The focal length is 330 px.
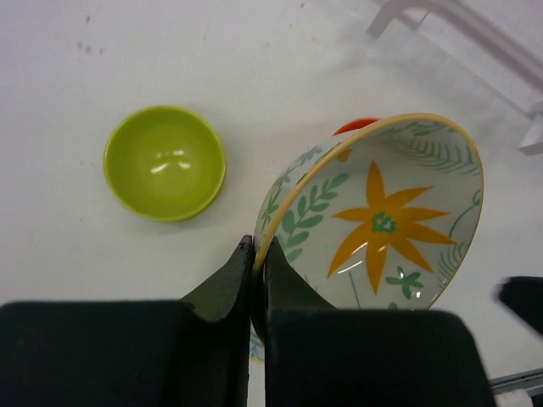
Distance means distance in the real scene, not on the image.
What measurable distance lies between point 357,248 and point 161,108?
0.761ft

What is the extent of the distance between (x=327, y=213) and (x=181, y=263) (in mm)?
240

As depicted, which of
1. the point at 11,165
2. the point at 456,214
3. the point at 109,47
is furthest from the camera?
the point at 109,47

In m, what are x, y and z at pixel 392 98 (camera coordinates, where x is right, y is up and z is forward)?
(0.145, 0.135, 0.412)

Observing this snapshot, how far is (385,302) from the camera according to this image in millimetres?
177

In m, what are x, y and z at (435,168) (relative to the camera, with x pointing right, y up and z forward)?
(0.077, 0.018, 0.159)

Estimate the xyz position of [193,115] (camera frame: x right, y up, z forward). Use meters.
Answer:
(-0.080, 0.087, 0.316)

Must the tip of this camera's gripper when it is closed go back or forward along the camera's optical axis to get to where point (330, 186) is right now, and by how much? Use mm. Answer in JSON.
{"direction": "forward", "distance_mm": 20}

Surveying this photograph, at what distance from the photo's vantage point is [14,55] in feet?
1.202

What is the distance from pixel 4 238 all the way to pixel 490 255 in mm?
561

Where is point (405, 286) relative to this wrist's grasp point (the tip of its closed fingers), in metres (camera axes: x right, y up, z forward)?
(0.077, -0.019, 0.029)

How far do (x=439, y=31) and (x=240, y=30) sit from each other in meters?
0.257

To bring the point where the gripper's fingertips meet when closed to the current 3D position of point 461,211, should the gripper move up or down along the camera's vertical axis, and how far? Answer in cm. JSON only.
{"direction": "up", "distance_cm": 2.2}

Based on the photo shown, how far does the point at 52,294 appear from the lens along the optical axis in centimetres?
34.9

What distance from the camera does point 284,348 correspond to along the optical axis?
0.103 feet

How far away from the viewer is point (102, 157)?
0.367m

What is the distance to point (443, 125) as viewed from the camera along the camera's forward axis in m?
0.131

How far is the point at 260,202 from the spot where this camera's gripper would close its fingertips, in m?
0.236

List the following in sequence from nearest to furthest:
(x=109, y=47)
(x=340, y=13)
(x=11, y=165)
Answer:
(x=11, y=165), (x=109, y=47), (x=340, y=13)

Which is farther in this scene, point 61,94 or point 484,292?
point 484,292

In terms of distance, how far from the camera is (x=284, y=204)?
114 millimetres

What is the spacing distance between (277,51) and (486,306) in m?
0.404

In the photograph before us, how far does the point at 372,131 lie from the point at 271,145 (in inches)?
10.86

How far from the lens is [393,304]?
0.576ft

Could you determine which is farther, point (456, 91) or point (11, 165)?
point (456, 91)

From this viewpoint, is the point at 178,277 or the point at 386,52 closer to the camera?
the point at 178,277

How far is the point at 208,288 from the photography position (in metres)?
0.090
